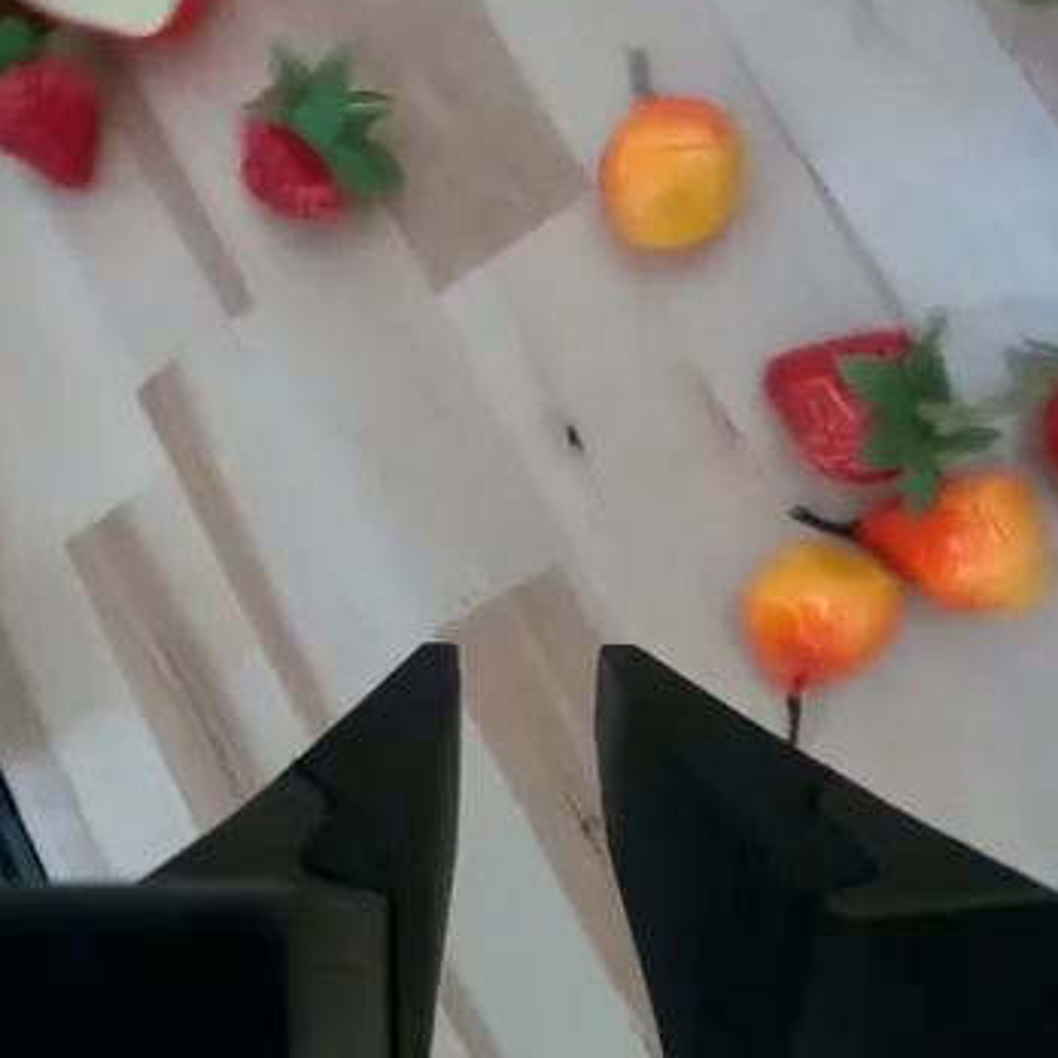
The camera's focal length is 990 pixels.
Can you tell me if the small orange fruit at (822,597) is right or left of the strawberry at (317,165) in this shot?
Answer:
Right.
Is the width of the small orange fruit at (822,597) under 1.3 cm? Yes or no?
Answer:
No.
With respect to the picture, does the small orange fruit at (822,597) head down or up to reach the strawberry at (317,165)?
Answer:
Up.
